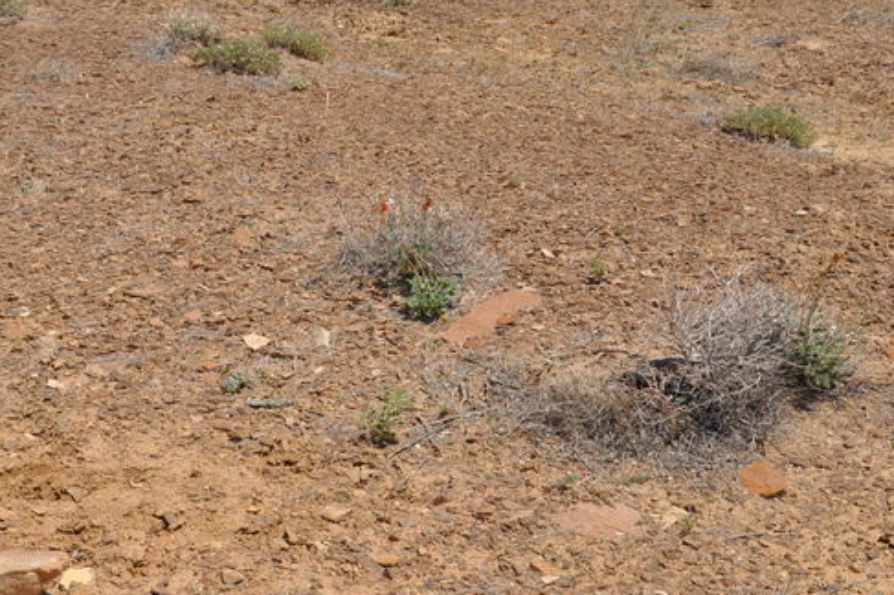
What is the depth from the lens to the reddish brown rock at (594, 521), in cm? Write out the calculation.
Edge pixels: (557, 520), (641, 523)
Physical size across the line of sight ≈ 30.1 cm
Apparent size = √((641 - 557)² + (523 - 520)²) = 84 px
Focal length ≈ 1130 px
Distance from the camera = focal length × physical size / apparent size = 1130 × 30.1 / 84 = 404.9 cm
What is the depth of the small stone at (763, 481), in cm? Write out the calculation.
Edge pixels: (738, 479), (788, 479)
Physical size across the line of sight ≈ 18.8 cm
Apparent size = 788 - 738 = 50 px
Distance from the camera = focal length × physical size / apparent size = 1130 × 18.8 / 50 = 424.9 cm
